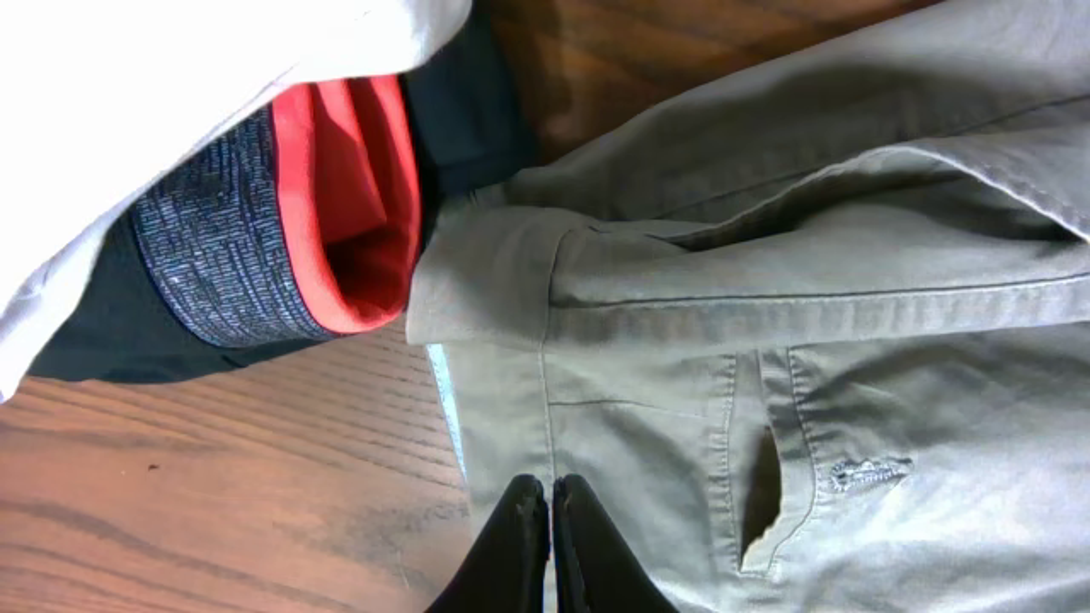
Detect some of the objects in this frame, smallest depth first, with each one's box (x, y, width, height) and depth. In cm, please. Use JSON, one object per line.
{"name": "white cloth", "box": [0, 0, 470, 400], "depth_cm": 10.1}
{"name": "black and red garment", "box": [31, 15, 502, 368], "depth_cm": 12.0}
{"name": "gray pants", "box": [409, 0, 681, 611], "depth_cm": 23.3}

